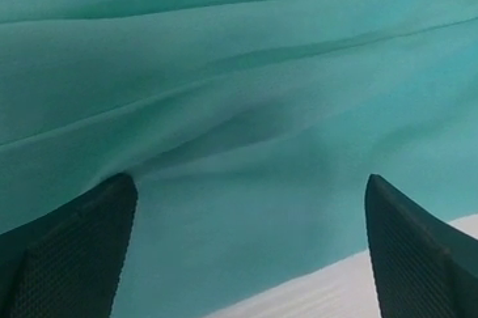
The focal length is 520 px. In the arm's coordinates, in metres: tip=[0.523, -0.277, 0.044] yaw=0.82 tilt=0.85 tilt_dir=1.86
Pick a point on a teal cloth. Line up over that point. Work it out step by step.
Teal cloth: pixel (250, 8)
Going straight down, the gripper lands at: (217, 166)
Error right in the image ~ 0.010 m
Error up in the image ~ 0.051 m
Image right, in the arm's axes = (cos(yaw), sin(yaw)) = (cos(0.82), sin(0.82)) = (0.682, 0.731)
Image up, in the arm's axes = (-sin(yaw), cos(yaw)) = (-0.731, 0.682)
Move = error right * image right + error up * image up = 0.010 * (0.682, 0.731) + 0.051 * (-0.731, 0.682) = (-0.030, 0.042) m
Goal = tip + move = (0.523, -0.277) + (-0.030, 0.042) = (0.493, -0.235) m
Length of the move = sqrt((-0.030)**2 + 0.042**2) = 0.052 m
Lined up to begin with (within 0.02 m)? 0.052 >= 0.02, so no
